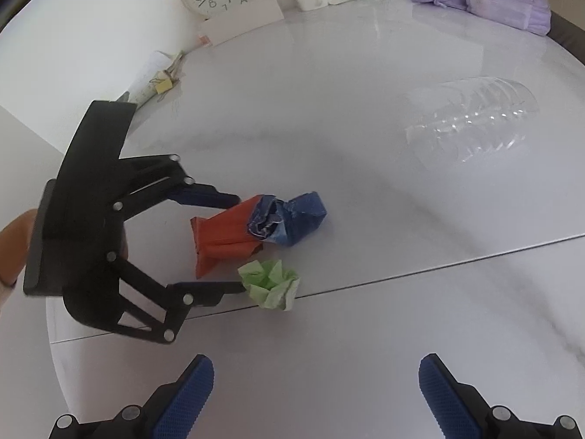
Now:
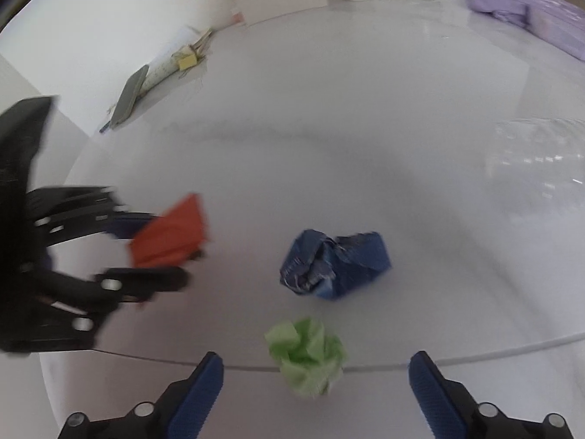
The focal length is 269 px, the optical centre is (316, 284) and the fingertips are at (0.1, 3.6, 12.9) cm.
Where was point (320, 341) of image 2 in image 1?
[279, 269]
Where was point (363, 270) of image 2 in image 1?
[308, 219]
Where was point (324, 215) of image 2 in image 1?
[280, 190]
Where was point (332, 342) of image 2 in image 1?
[288, 270]
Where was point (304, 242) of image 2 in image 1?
[262, 204]
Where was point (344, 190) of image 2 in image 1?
[294, 170]
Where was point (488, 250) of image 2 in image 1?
[408, 193]
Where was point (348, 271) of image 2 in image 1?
[298, 225]
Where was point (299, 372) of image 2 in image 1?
[264, 292]
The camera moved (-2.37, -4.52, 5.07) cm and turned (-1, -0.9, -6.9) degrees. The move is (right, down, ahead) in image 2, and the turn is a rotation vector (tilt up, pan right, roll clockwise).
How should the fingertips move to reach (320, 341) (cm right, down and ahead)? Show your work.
In image 1: (279, 269)
Lens distortion: small
Corrected for the turn = (279, 269) rotated by (1, 0.9, 6.9) degrees = (286, 260)
Parallax in y = 260 − 341 = -81 px
Pixels from centre = 260 − 284 = -24 px
Depth = (focal length × move down − pixels from centre × move ahead) ÷ parallax = (269 × (-4.52) − (-24) × 5.07) ÷ (-81) = (-1215.88 − (-121.68)) ÷ (-81) = -1094.2 ÷ (-81) = 13.5 cm
Right of the camera = (x − centre x) × depth ÷ focal length = (320 − 316) × 13.5 ÷ 269 = 0.2 cm
Down from the camera = (y − centre y) × depth ÷ focal length = (341 − 284) × 13.5 ÷ 269 = 2.9 cm
Offset = (right, down, depth) − fingertips = (0.2, 2.9, 13.5) − (0.1, 3.6, 12.9) = (0.1, -0.7, 0.6) cm
Between the fingers? maybe
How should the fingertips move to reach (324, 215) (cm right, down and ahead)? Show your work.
In image 1: (280, 190)
Lens distortion: too large to triangulate
Estimated depth ≈ 17.7 cm
Right of the camera = (x − centre x) × depth ÷ focal length = (324 − 316) × 17.7 ÷ 269 = 0.5 cm
Down from the camera = (y − centre y) × depth ÷ focal length = (215 − 284) × 17.7 ÷ 269 = -4.5 cm
Offset = (right, down, depth) − fingertips = (0.5, -4.5, 17.7) − (0.1, 3.6, 12.9) = (0.4, -8.1, 4.8) cm
Between the fingers? no
